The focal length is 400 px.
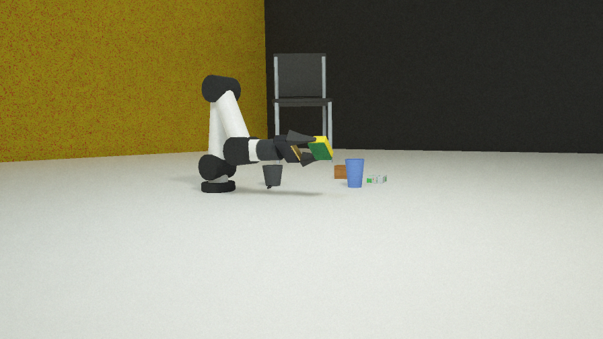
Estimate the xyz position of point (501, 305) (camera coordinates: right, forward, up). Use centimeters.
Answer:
(24.8, 49.7, -16.9)

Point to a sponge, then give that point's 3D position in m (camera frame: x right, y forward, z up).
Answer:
(321, 148), at (0.062, 1.255, 0.064)

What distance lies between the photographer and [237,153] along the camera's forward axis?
134.9cm

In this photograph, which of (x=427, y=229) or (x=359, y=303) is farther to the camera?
(x=427, y=229)

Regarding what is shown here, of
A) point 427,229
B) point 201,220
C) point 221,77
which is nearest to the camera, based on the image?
point 427,229

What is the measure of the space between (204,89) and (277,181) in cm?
46.6

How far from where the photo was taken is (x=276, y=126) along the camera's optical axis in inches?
112.17

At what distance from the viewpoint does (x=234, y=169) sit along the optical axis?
1.554m

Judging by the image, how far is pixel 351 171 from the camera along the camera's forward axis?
1.551 m

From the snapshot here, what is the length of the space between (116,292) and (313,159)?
0.847m

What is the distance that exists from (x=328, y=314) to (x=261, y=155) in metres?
0.900

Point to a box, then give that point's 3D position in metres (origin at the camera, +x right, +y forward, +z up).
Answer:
[376, 179], at (0.316, 1.689, -0.041)

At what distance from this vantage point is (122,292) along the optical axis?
55.9cm

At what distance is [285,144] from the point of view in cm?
128.4

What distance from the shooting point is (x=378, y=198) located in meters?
1.301

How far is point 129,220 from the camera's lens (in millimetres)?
1039

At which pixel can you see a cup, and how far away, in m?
[355, 172], 1.548 m

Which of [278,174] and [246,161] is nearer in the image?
[246,161]

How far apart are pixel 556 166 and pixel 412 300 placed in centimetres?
221.3

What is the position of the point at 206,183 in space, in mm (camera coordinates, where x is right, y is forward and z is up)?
(-355, 1496, -54)
